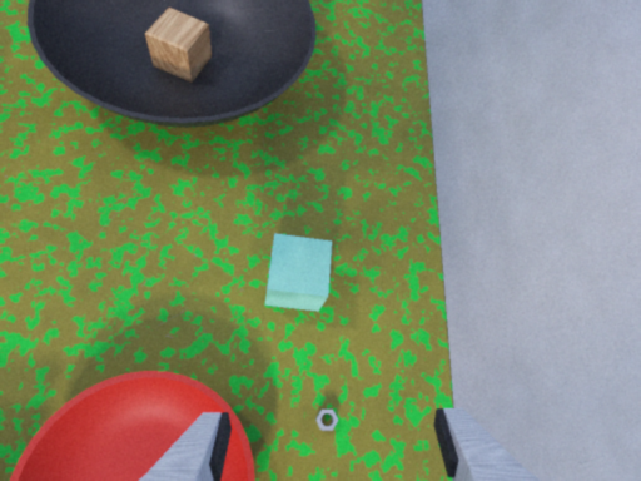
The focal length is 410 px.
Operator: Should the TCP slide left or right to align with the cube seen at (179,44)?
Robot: left
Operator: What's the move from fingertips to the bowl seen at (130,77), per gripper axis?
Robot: 132mm to the left, 83mm up and 201mm forward
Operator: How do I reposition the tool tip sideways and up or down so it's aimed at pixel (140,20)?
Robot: 134mm to the left and 116mm up
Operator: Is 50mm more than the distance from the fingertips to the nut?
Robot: no
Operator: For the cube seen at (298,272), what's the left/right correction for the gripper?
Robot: 15mm to the left
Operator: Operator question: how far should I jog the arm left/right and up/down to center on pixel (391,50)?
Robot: 53mm to the right and 94mm up
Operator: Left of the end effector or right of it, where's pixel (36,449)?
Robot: left
